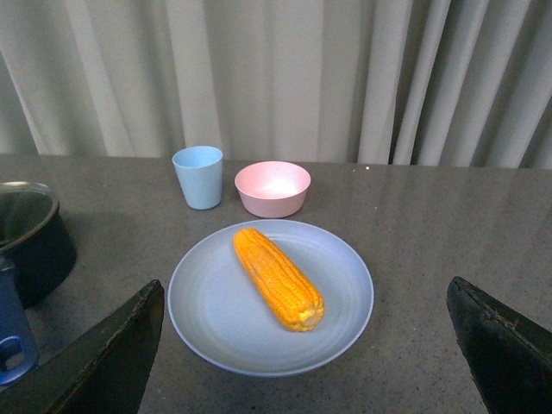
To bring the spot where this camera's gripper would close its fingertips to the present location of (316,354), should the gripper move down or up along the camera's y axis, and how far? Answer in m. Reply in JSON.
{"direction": "down", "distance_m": 0.116}

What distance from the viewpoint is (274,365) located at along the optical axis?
325 millimetres

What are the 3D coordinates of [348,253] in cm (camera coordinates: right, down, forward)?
(9.0, 5.2, 42.6)

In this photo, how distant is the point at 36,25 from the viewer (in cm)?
61.9

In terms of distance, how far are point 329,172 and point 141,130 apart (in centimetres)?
39.2

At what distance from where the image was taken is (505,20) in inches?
21.20

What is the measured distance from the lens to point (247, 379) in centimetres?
32.1

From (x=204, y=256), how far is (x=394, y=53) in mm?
444

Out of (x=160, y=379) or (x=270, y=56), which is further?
(x=270, y=56)

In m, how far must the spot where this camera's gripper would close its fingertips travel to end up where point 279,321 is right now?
0.285

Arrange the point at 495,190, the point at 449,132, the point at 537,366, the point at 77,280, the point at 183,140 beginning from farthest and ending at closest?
the point at 183,140 → the point at 449,132 → the point at 495,190 → the point at 77,280 → the point at 537,366

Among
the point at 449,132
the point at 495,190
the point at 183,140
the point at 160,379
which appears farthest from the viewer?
the point at 183,140

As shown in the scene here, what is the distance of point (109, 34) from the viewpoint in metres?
0.589

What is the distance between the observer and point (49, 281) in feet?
1.347

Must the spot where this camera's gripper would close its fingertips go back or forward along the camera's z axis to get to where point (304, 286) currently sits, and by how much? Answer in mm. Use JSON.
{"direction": "forward", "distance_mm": 248}

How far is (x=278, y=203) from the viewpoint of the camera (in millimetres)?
513

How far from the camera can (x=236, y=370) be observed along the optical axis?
29.9 cm

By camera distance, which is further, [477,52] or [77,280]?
[477,52]

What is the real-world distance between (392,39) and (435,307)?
41.9cm

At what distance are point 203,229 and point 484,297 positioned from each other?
460 millimetres

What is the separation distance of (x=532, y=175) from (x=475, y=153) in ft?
0.361

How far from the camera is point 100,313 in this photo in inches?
15.20

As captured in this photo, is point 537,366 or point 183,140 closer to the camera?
point 537,366

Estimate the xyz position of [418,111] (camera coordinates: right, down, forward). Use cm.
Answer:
(26.0, -18.1, 62.3)

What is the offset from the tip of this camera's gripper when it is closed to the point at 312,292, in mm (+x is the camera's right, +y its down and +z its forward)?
(29, 60, 245)

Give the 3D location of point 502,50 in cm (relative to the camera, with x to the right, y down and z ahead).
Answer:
(37.4, -26.5, 56.2)

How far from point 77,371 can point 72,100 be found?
0.796 meters
